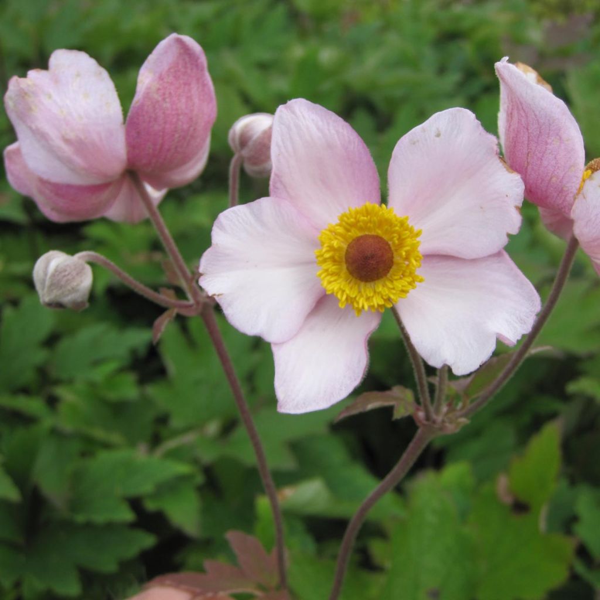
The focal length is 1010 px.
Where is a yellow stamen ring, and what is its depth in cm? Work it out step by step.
Location: (370, 258)
Edge pixels: (343, 307), (392, 208)
Size in the image = sqrt((392 - 343)**2 + (307 - 208)**2) = 110 px
Actual size ~ 2.0 cm
Distance from the camera = focal length * actual size / size in the image = 1010 * 2.0 / 110 = 18.4 cm
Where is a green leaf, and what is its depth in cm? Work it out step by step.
Location: (118, 484)
Edge pixels: (70, 504), (188, 465)
Size in the image = sqrt((188 - 70)**2 + (504 - 465)**2) = 124 px
Actual size ~ 3.6 cm
Distance from the camera = focal length * actual size / size in the image = 1010 * 3.6 / 124 = 29.3 cm
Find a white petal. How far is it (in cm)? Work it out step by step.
Location: (454, 186)
Edge pixels: (422, 124), (489, 254)
Size in the image = sqrt((489 - 422)**2 + (254 - 124)**2) = 146 px
Actual size ~ 2.5 cm
Distance from the camera = focal length * actual size / size in the image = 1010 * 2.5 / 146 = 17.3 cm
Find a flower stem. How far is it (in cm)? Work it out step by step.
Location: (225, 368)
Edge pixels: (132, 173), (285, 586)
Size in the image = sqrt((285 - 132)**2 + (586 - 173)**2) = 440 px
Actual size ~ 9.4 cm
Distance from the camera = focal length * actual size / size in the image = 1010 * 9.4 / 440 = 21.6 cm
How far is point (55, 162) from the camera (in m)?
0.191
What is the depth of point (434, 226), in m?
0.181
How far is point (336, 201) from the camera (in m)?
0.187
